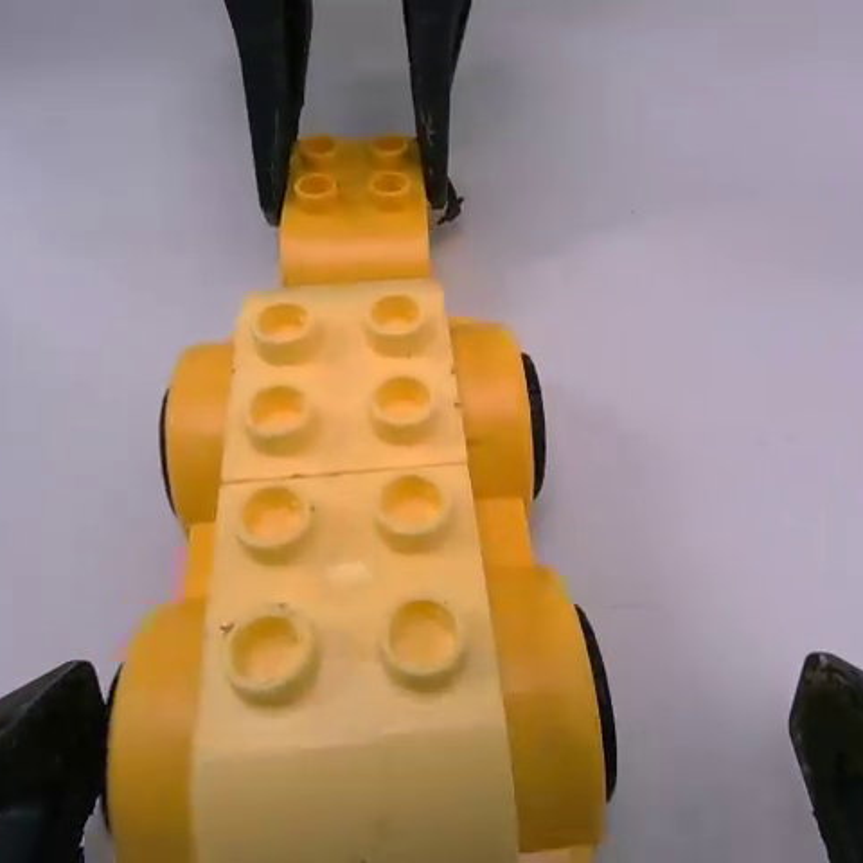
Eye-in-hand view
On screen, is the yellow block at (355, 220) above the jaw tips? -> yes
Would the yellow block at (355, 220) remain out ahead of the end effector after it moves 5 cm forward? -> yes
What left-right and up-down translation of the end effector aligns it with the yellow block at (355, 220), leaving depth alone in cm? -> 2.0 left, then 5.0 up
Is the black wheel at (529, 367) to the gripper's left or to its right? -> right
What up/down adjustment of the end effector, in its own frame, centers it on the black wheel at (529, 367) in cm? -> 3.3 up
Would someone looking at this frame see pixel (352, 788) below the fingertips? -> yes
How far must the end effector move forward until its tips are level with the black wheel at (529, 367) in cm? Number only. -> 3.9
